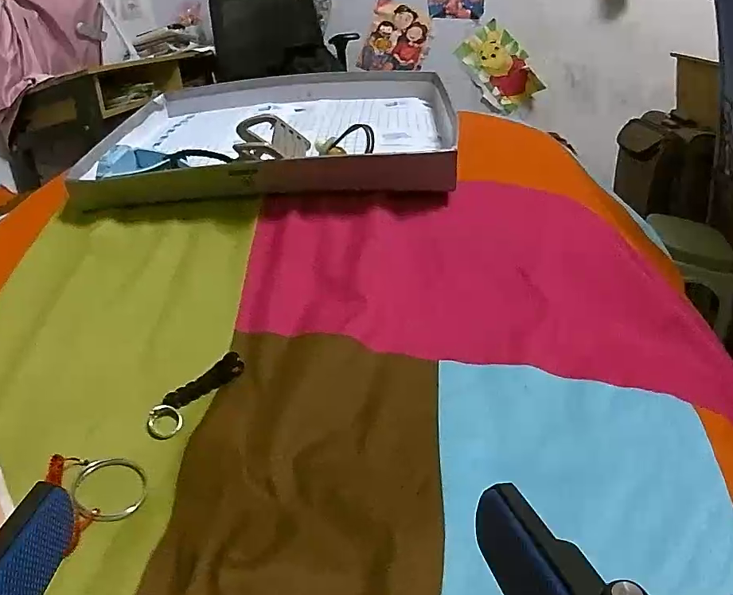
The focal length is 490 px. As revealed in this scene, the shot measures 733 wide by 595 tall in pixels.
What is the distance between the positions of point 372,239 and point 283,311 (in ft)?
0.269

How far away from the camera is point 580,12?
180.1 centimetres

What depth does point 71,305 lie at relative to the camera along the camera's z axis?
1.016 feet

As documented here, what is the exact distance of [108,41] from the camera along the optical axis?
1.585 metres

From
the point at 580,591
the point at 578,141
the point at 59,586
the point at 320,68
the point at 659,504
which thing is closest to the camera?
the point at 580,591

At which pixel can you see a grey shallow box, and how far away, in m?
(345, 180), 0.367 m

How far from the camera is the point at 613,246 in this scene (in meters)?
0.353

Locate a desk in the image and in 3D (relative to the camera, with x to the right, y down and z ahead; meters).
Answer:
(107, 89), at (-0.717, -0.634, 1.193)

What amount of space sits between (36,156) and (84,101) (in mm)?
298

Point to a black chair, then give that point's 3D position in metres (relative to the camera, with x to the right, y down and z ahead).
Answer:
(262,25), at (-0.381, -1.160, 1.809)

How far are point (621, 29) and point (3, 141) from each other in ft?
8.233

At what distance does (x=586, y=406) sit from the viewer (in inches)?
10.04

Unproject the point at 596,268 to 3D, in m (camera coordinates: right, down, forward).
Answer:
(0.173, -0.025, 0.338)

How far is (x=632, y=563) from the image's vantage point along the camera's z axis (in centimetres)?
17.0

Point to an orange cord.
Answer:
(56, 471)

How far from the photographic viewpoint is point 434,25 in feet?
6.388

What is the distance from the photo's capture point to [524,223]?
0.364m

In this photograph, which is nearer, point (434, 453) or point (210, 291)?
point (434, 453)

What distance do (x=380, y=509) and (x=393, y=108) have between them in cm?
43.5

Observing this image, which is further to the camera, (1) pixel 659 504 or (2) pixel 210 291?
(2) pixel 210 291

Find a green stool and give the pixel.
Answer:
[693, 257]

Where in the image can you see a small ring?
(196,390)

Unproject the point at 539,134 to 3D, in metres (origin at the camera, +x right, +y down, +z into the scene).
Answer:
(0.201, -0.185, 0.511)
